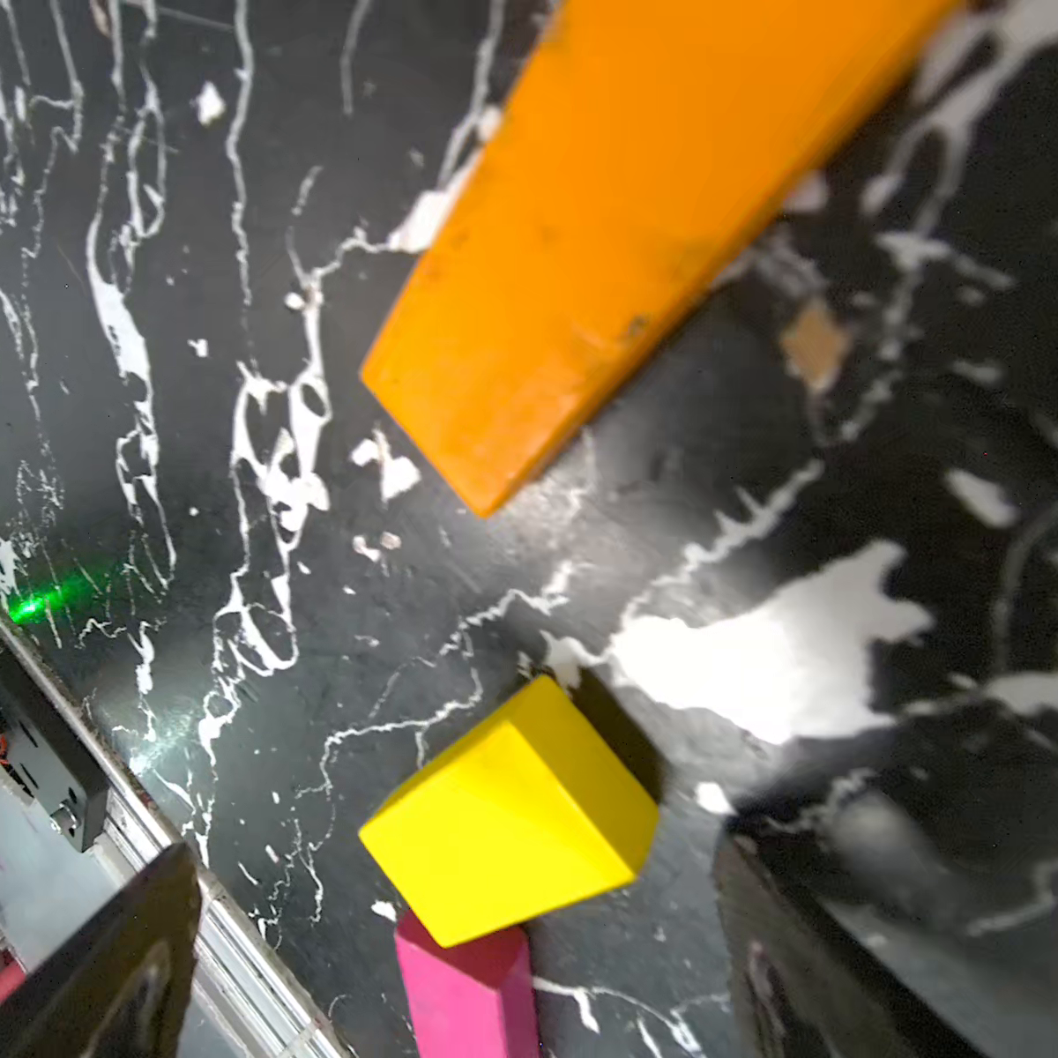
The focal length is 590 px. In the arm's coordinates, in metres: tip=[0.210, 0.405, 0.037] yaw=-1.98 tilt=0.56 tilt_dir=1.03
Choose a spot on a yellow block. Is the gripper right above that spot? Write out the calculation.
Yellow block: pixel (511, 815)
Going straight down, the gripper lands at: (501, 821)
Error right in the image: about 0.001 m
Error up in the image: about 0.002 m
Image right, in the arm's axes = (cos(yaw), sin(yaw)) = (cos(-1.98), sin(-1.98)) = (-0.398, -0.917)
Image up, in the arm's axes = (-sin(yaw), cos(yaw)) = (0.917, -0.398)
Move = error right * image right + error up * image up = 0.001 * (-0.398, -0.917) + 0.002 * (0.917, -0.398) = (0.001, -0.002) m
Target = tip + move = (0.210, 0.405) + (0.001, -0.002) = (0.211, 0.403) m
Length of the move = sqrt(0.001^2 + (-0.002)^2) = 0.002 m
Lined up (within 0.02 m)? 0.002 < 0.02, so yes
